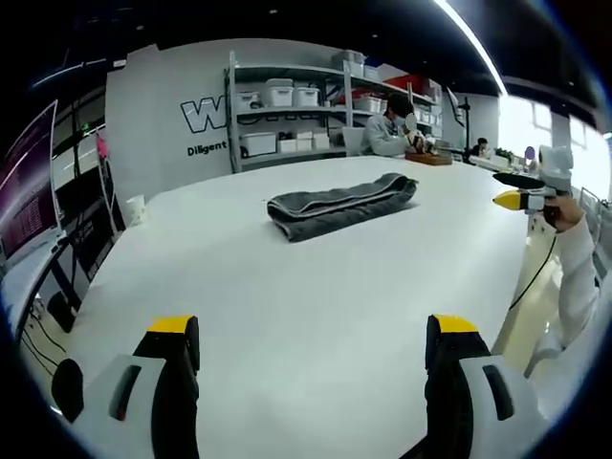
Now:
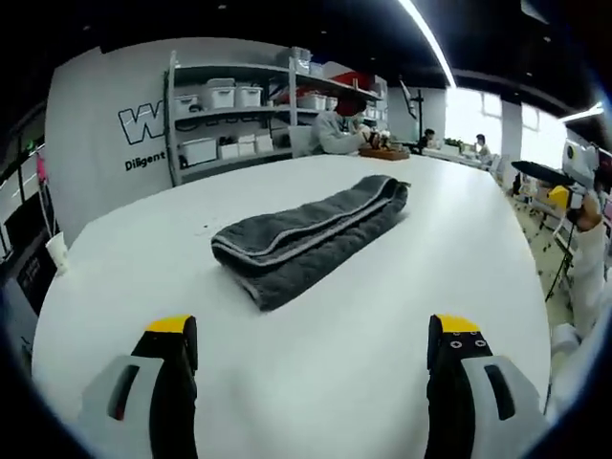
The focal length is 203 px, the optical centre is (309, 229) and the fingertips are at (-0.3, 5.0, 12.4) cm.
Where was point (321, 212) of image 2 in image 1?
[342, 194]
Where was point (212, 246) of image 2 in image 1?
[267, 205]
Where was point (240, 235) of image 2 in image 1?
[286, 200]
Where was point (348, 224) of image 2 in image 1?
[357, 203]
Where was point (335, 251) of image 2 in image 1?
[342, 217]
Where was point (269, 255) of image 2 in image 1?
[301, 213]
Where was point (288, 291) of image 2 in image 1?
[307, 233]
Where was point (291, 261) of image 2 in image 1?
[312, 218]
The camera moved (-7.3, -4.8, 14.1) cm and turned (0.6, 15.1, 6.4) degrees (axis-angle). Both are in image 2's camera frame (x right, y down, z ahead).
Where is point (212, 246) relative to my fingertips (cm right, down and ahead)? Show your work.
In image 1: (267, 205)
Lens distortion: small
With the camera's turn undone = (267, 205) rotated by (-0.6, -15.1, -6.4) degrees = (204, 213)
Parallax in y = 213 - 246 = -33 px
Pixels from centre = 213 - 229 = -16 px
Depth = (focal length * move down - pixels from centre * move ahead) / parallax = (203 * (-4.8) - (-16) * 14.1) / (-33) = (-974.4 - (-225.6)) / (-33) = -748.8 / (-33) = 22.7 cm
Right of the camera ~ -11.8 cm
Down from the camera ~ 2.0 cm
From the fingertips = (right, down, depth) - fingertips = (-11.8, 2.0, 22.7) - (-0.3, 5.0, 12.4) = (-11.5, -3.0, 10.3) cm
If I closed now, would that point be between the fingertips? no
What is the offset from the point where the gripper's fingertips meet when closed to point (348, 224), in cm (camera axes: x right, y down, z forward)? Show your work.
In image 1: (357, 203)
Lens distortion: small
With the camera's turn undone = (357, 203) rotated by (-0.6, -15.1, -6.4) degrees = (300, 204)
Parallax in x = 300 - 348 = -48 px
Pixels from centre = 300 - 309 = -9 px
Depth = (focal length * move right - pixels from centre * move ahead) / parallax = (203 * (-7.3) - (-9) * 14.1) / (-48) = (-1481.9 - (-126.9)) / (-48) = -1355 / (-48) = 28.2 cm
Right of the camera = (x - centre x) * depth / focal length = (348 - 309) * 28.2 / 203 = 5.4 cm
Down from the camera = (y - centre y) * depth / focal length = (224 - 229) * 28.2 / 203 = -0.7 cm
From the fingertips = (right, down, depth) - fingertips = (5.4, -0.7, 28.2) - (-0.3, 5.0, 12.4) = (5.7, -5.7, 15.8) cm
If I closed now, would that point be between the fingertips? no
